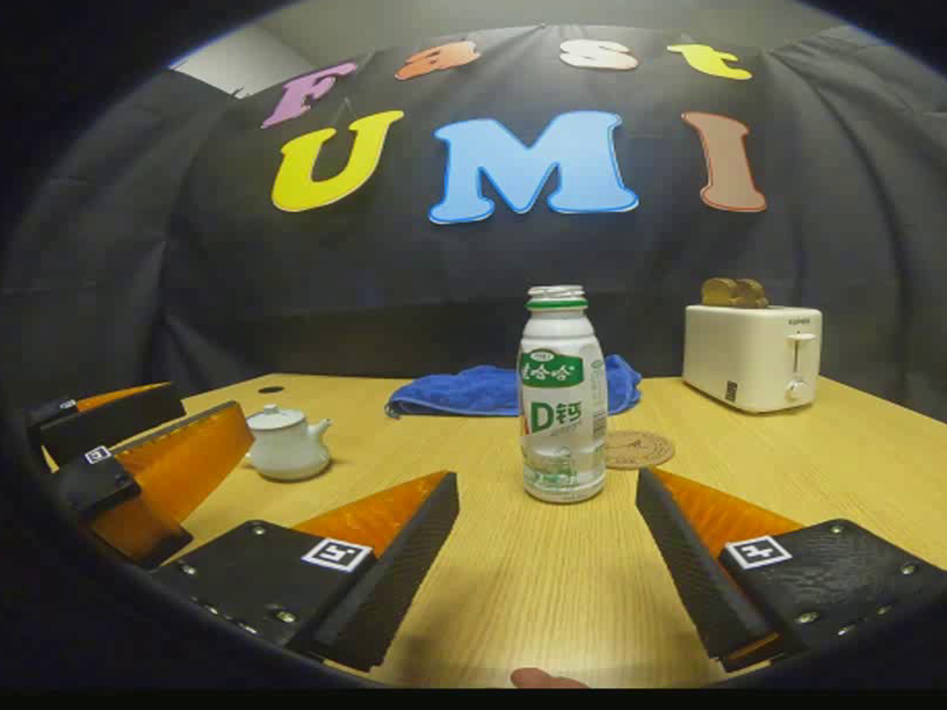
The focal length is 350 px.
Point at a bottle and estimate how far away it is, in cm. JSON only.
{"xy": [562, 361], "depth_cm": 22.8}
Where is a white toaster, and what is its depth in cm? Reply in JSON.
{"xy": [752, 347], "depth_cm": 37.5}
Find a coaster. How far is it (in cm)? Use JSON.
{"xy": [634, 448], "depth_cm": 32.2}
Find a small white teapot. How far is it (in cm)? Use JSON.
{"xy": [288, 454], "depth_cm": 25.2}
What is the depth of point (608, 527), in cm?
20.9
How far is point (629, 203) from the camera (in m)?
0.510
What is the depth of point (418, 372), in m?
0.641
